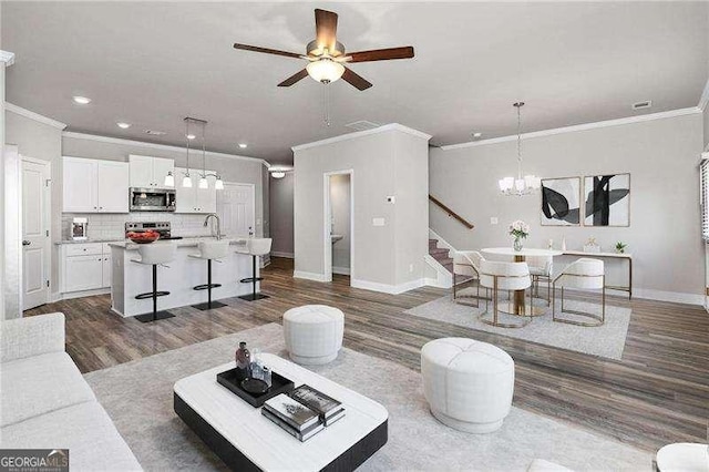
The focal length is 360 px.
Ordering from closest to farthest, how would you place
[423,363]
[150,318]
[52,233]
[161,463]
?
[161,463]
[423,363]
[150,318]
[52,233]

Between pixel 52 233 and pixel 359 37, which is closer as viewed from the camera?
pixel 359 37

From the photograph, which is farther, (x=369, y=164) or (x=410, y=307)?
(x=369, y=164)

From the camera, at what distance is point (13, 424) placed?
1.52m

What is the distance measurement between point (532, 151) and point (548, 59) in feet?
11.1

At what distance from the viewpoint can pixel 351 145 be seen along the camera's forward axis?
22.0ft

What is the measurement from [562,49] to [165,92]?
442cm

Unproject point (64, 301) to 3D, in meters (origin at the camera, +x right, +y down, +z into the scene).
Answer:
(-4.56, 1.04, 5.62)

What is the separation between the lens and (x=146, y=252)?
4.43m

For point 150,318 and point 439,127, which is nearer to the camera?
point 150,318

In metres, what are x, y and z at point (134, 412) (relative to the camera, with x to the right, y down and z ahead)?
(-1.48, 1.19, 2.39)

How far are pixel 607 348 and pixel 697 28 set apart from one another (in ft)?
9.54

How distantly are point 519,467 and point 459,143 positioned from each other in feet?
21.8

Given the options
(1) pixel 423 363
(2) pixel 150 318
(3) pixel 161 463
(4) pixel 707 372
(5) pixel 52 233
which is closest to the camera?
(3) pixel 161 463

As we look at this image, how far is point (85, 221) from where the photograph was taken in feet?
20.6

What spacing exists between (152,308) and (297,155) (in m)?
4.22

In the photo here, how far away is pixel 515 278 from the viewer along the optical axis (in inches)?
166

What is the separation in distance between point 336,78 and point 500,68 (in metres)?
2.03

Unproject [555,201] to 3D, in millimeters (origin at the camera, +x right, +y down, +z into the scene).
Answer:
(3619, -628, 6418)

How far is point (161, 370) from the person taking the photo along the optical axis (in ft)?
10.0

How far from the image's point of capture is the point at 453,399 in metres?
2.13

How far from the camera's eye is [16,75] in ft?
12.6

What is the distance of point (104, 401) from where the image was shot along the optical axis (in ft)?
8.32
